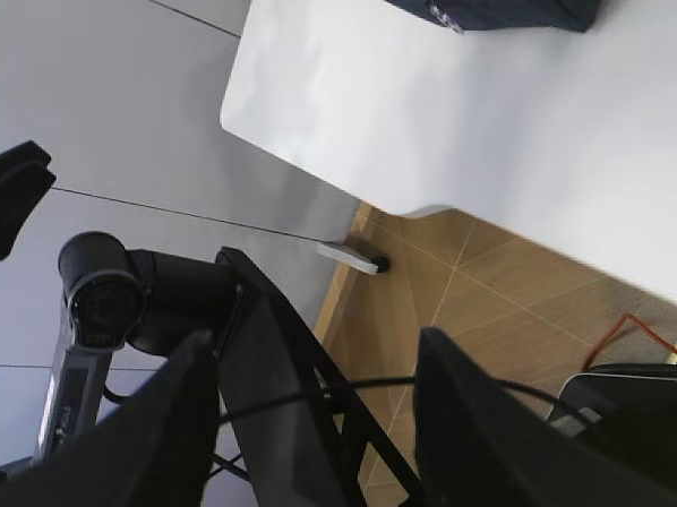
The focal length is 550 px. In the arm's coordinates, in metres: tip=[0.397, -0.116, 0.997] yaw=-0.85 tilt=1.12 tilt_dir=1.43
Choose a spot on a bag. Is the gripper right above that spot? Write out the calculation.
Bag: at (575, 16)
Where the gripper would land: right of the picture
Error right in the picture ≈ -0.016 m
Error up in the picture ≈ 0.214 m
Picture right, in the arm's axes = (cos(yaw), sin(yaw)) = (cos(-0.85), sin(-0.85)) = (0.660, -0.751)
Picture up, in the arm's axes = (-sin(yaw), cos(yaw)) = (0.751, 0.660)
Move = error right · picture right + error up · picture up = -0.016 · (0.660, -0.751) + 0.214 · (0.751, 0.660) = (0.150, 0.153) m
Target = tip + move = (0.397, -0.116) + (0.150, 0.153) = (0.547, 0.037) m
Distance to move = √(0.150² + 0.153²) = 0.214 m
Lined up (within 0.02 m)? 0.214 ≥ 0.02, so no
